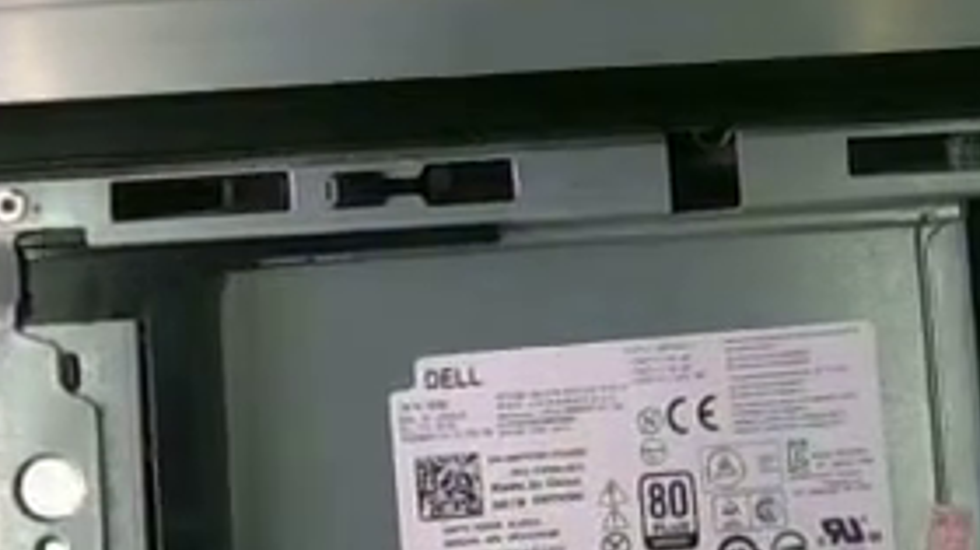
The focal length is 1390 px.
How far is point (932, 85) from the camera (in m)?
0.21
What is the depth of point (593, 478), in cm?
21.7
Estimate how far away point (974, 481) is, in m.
0.22
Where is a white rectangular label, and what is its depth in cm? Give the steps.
Location: (649, 474)
Edges: (399, 497), (884, 455)
Size in pixels = sqrt((884 - 399)^2 + (497 - 455)^2) = 487 px
True size: about 7.7 cm
Distance = focal length * true size / size in pixels = 1390 * 7.7 / 487 = 22.0 cm
